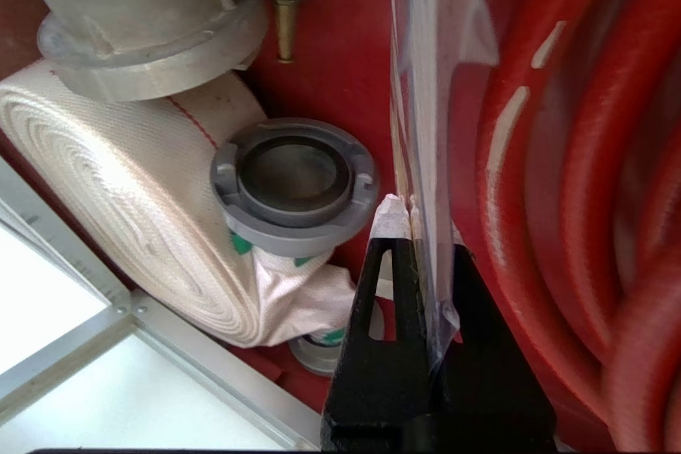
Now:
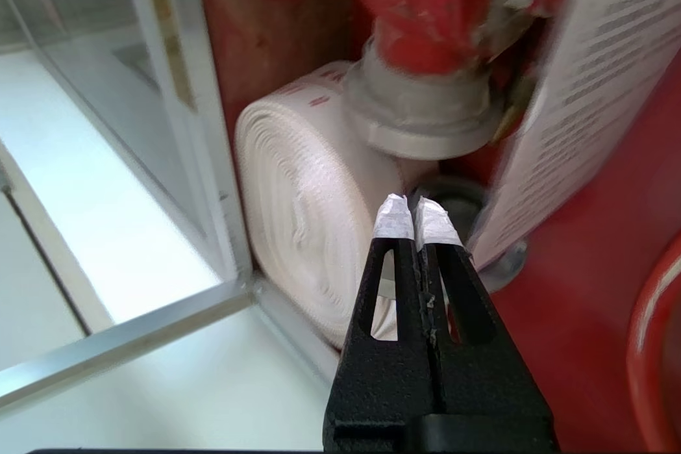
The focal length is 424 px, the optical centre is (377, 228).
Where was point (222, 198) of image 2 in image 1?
[32, 220]
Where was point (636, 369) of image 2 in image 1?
[510, 289]
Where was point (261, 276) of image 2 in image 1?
[144, 294]
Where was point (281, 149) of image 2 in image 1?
[56, 141]
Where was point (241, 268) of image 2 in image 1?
[112, 292]
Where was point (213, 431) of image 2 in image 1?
out of view
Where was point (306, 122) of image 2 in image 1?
[48, 102]
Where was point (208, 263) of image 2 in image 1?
[93, 295]
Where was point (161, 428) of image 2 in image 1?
out of view
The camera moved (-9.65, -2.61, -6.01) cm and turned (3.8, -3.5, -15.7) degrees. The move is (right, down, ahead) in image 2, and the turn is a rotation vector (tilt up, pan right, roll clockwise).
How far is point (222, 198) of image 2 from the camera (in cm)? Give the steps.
Same point in image 1: (32, 220)
Lens distortion: small
With the camera's turn undone = (32, 220) rotated by (-3.8, 3.5, 15.7) degrees = (85, 163)
Shift in x = 85 - 222 = -137 px
Pixels from centre = 85 - 377 = -292 px
Depth = (focal length × move right - pixels from centre × move ahead) / shift = (424 × (-9.65) - (-292) × (-6.01)) / (-137) = (-4091.6 - 1754.92) / (-137) = -5846.52 / (-137) = 42.7 cm
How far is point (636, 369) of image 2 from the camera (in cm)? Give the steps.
Same point in image 1: (510, 289)
Lens distortion: small
With the camera's turn undone = (510, 289) rotated by (-3.8, 3.5, 15.7) degrees = (515, 358)
Shift in x = 515 - 636 = -121 px
Pixels from centre = 515 - 377 = 138 px
Depth = (focal length × move right - pixels from centre × move ahead) / shift = (424 × (-9.65) - 138 × (-6.01)) / (-121) = (-4091.6 - (-829.38)) / (-121) = -3262.22 / (-121) = 27.0 cm
